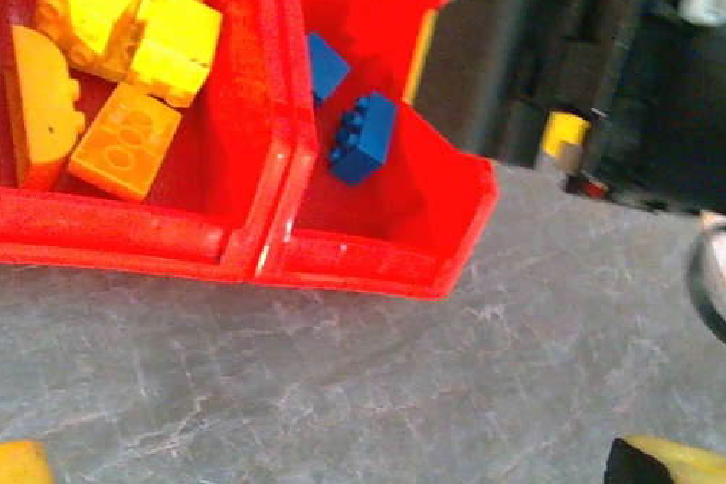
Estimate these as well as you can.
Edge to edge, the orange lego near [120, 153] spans 32 mm.
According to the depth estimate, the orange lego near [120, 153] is 241 mm from the camera.
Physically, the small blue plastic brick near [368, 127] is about 57 mm in length.
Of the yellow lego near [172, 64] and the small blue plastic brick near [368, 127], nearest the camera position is the yellow lego.
